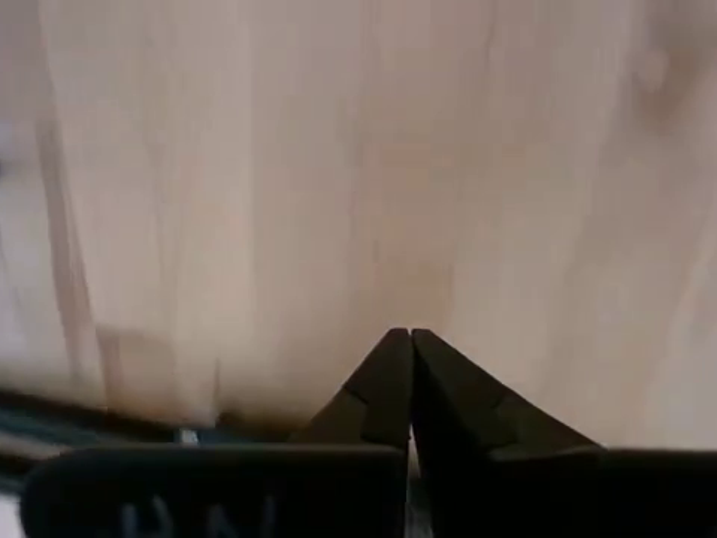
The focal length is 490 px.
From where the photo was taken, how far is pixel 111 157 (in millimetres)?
225

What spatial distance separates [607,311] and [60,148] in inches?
10.19

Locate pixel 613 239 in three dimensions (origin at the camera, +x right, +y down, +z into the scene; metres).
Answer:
(0.102, -0.012, 0.193)

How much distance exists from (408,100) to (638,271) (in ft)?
0.380

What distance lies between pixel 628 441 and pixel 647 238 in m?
0.100

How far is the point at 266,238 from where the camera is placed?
0.225 meters

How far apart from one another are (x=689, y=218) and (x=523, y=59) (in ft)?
0.292

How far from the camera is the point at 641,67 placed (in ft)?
0.556

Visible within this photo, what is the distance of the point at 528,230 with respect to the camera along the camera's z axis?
0.199m

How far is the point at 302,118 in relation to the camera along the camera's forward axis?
0.201 metres

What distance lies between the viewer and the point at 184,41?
0.651ft

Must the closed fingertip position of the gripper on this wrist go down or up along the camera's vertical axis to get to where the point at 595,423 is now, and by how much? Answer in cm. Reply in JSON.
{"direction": "down", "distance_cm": 5.3}

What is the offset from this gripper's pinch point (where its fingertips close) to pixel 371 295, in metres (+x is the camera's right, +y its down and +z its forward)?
(-0.005, -0.008, 0.115)

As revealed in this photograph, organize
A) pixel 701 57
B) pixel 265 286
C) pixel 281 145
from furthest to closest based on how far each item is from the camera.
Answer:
1. pixel 265 286
2. pixel 281 145
3. pixel 701 57

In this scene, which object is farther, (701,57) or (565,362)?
(565,362)

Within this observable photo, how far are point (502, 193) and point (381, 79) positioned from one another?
66 millimetres

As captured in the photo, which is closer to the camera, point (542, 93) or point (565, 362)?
point (542, 93)

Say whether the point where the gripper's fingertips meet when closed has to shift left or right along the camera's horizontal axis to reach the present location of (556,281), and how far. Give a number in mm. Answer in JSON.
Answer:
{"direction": "right", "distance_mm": 73}

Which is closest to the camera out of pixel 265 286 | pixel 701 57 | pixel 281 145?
pixel 701 57

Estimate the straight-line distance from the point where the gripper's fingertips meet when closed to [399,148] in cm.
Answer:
11.2

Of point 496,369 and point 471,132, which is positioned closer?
point 471,132

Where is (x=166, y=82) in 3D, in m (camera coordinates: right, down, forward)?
(-0.082, -0.079, 0.206)

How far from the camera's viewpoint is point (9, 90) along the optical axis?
22.2cm

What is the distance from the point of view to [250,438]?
0.828 ft

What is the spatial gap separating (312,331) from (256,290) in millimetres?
34

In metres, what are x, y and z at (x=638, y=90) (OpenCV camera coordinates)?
(0.101, -0.064, 0.172)

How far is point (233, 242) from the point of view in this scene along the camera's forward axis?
0.229 meters
